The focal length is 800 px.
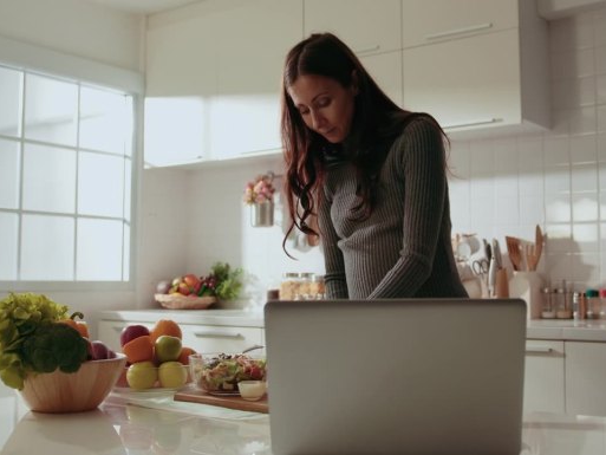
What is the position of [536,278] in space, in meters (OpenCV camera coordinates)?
(0.96, 0.21, 3.25)

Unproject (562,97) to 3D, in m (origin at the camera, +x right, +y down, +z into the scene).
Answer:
(1.09, -0.55, 3.33)

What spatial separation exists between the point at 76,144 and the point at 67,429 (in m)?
3.16

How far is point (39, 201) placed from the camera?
4.06 meters

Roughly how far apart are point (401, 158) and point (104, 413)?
0.77 metres

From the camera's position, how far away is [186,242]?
471 centimetres

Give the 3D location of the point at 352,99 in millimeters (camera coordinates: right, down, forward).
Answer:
(109, -280, 1746)

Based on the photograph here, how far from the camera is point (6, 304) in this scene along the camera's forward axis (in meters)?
1.44

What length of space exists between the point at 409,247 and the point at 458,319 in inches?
26.9

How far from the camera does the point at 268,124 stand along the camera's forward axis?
388 cm

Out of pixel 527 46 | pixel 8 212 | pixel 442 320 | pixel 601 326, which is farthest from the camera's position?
pixel 8 212

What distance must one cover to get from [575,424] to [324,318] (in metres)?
0.61

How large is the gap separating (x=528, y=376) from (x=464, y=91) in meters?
1.16

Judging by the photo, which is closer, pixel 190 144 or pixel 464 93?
pixel 464 93

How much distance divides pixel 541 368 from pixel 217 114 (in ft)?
7.08

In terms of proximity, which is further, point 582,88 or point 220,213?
point 220,213

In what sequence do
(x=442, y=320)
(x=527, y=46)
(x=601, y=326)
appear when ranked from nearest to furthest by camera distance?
1. (x=442, y=320)
2. (x=601, y=326)
3. (x=527, y=46)

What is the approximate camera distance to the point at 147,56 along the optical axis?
14.9 ft

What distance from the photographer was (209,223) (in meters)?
4.61

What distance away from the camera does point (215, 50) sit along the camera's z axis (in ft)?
13.7

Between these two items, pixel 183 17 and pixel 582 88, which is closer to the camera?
pixel 582 88

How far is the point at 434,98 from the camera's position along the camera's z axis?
129 inches

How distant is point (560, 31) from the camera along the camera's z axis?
336 cm
